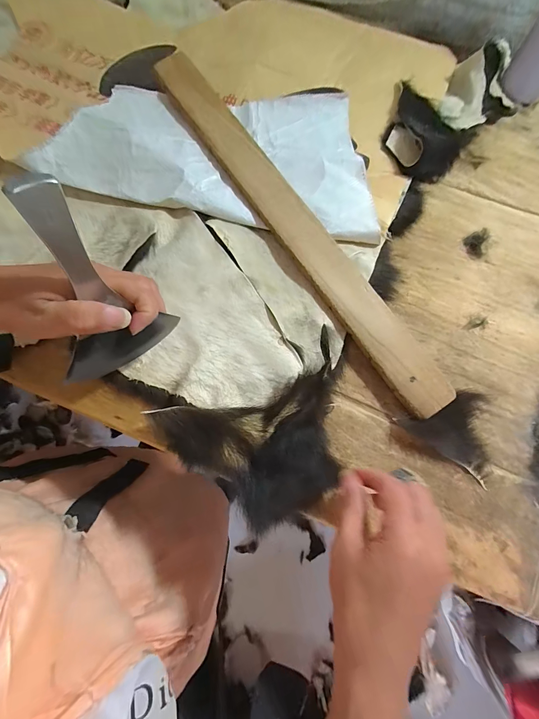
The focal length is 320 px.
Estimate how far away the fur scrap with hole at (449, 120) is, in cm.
39.7
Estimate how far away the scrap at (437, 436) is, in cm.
29.3
